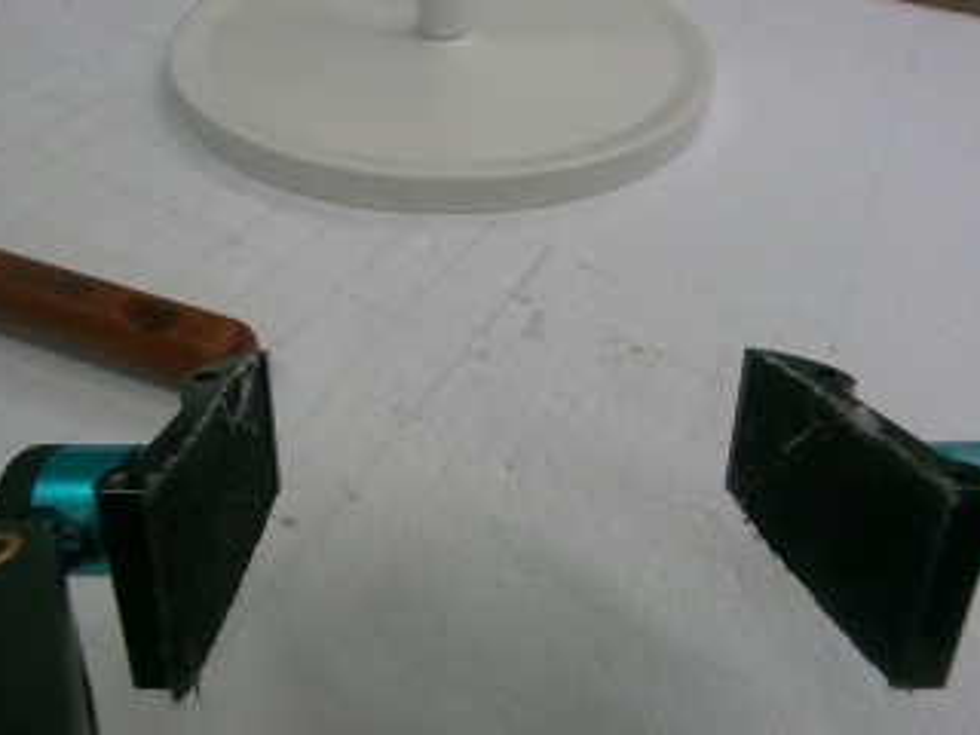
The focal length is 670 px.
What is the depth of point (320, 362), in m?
0.158
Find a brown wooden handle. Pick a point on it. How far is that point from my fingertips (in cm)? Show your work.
Where the fingertips would meet: pixel (486, 418), depth ~ 11.2 cm
Brown wooden handle: pixel (151, 335), depth ~ 14.2 cm
Forward = object depth - fingertip depth = 14.2 - 11.2 = 3.0 cm
Right of the fingertips ~ -6.9 cm
Down from the fingertips ~ -1.5 cm
Distance = sqrt(forward**2 + right**2 + down**2) = sqrt(3.0**2 + (-6.9)**2 + (-1.5)**2) = 7.7 cm
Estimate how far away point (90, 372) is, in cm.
15.6
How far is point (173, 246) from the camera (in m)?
0.187
